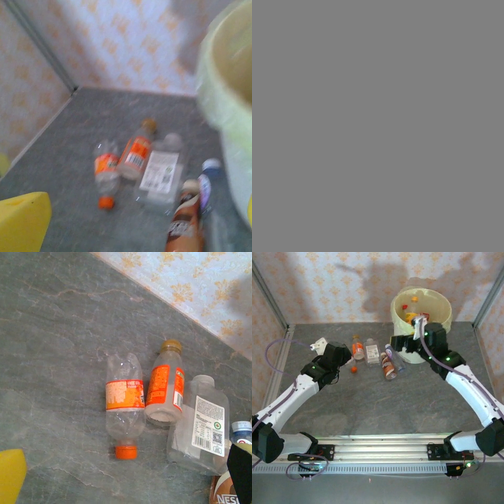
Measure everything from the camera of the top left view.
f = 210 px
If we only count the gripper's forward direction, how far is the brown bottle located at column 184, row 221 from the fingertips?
approximately 16.2 cm
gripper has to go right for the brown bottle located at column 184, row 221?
yep
